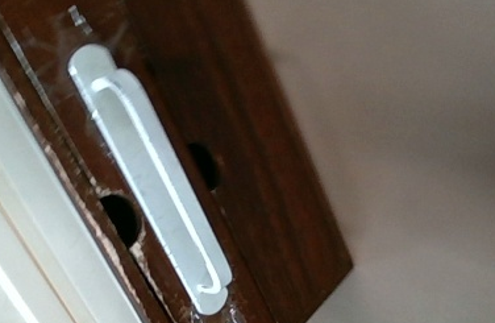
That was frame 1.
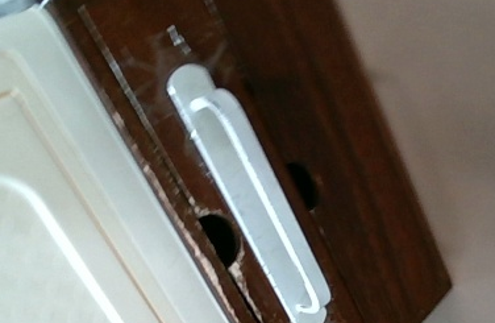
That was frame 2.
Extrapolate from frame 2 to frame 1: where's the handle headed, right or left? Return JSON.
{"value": "left"}
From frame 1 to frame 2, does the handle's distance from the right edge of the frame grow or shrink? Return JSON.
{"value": "shrink"}
